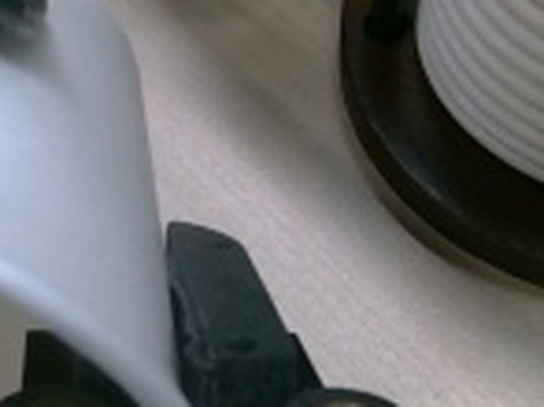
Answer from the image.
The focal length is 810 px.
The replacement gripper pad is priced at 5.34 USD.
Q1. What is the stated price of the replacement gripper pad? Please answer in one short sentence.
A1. The stated price is 5.34 USD.

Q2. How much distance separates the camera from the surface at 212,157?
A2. 0.173 m

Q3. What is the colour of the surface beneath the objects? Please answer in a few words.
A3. Pale beige

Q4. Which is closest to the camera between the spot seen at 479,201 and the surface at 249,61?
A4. the spot seen at 479,201

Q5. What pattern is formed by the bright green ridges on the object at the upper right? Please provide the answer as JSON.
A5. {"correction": "The ridges are not bright green; they are whitish.", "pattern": "closely spaced, curved parallel bands"}

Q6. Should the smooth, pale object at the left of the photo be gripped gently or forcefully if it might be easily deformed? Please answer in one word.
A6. Gently

